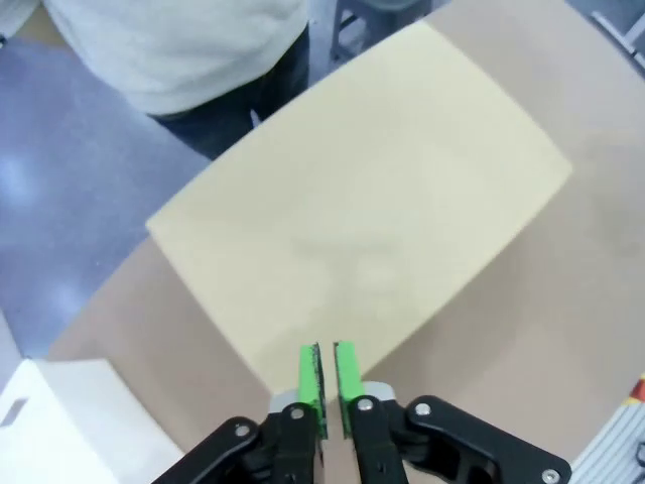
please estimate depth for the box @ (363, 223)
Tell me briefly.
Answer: 28.6 cm or so.
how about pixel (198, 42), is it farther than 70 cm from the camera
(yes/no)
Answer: no
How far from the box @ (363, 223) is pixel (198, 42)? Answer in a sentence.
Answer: It's about 30.8 cm.
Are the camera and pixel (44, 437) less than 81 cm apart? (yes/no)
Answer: yes
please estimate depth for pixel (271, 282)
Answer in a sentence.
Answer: The depth is 28.3 cm.
